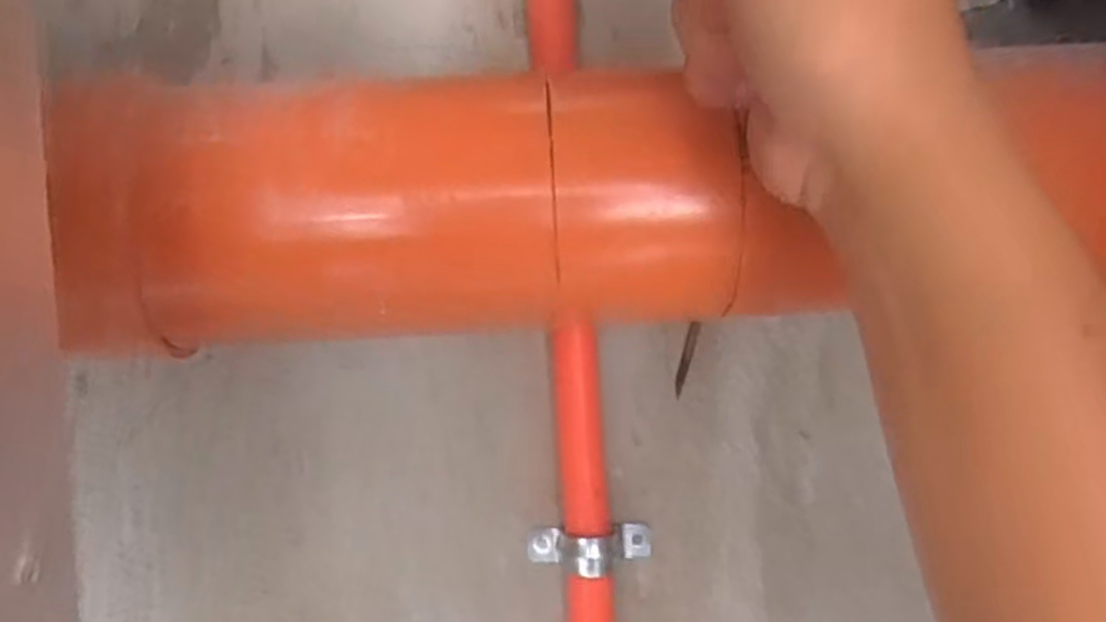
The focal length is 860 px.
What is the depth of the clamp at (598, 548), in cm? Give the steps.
Endpoints: (527, 555), (652, 548)
Physical size ≈ 7.0 cm
Apparent size = sqrt((652 - 527)^2 + (555 - 548)^2) = 125 px
Distance = focal length * physical size / apparent size = 860 * 7.0 / 125 = 48.2 cm
